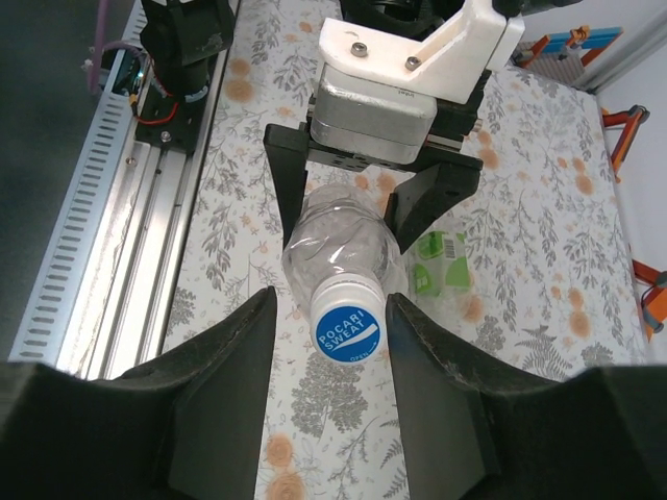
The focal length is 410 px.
Q: Tell me: the green-labelled bottle at (x=438, y=273) or pixel (x=472, y=456), which is nearer the camera?
A: pixel (x=472, y=456)
Q: How far does pixel (x=323, y=278) lie from the point of view of this shot (meters)?
A: 0.175
Q: camera to pixel (x=200, y=190) distance pls
(Unit: meters)
A: 0.501
